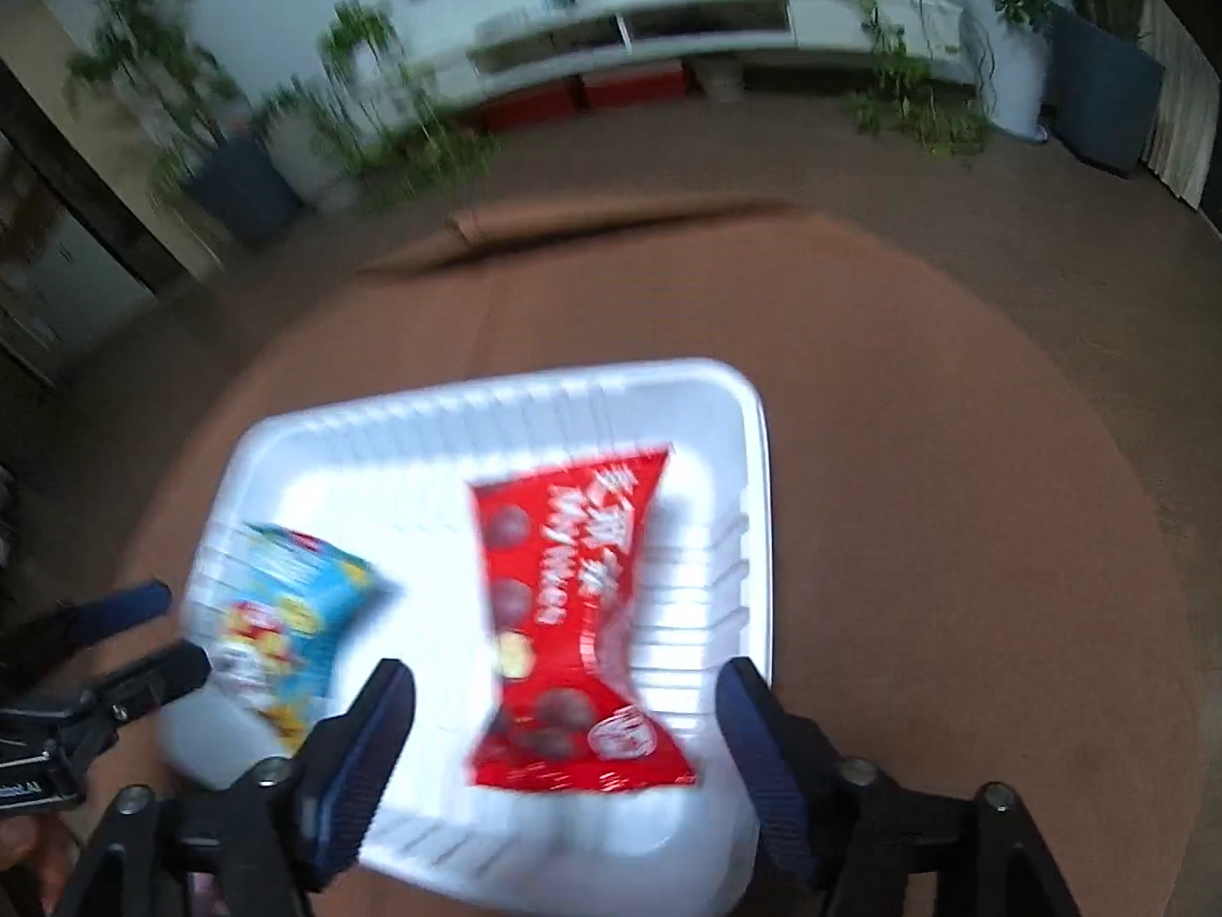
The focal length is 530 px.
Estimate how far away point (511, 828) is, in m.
0.174
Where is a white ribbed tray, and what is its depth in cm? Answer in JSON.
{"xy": [355, 440], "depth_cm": 26.4}
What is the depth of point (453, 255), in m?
0.345
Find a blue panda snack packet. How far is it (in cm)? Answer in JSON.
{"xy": [295, 612], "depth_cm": 21.2}
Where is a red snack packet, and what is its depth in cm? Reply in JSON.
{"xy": [571, 621], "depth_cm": 16.6}
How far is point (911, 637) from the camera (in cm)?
15.9
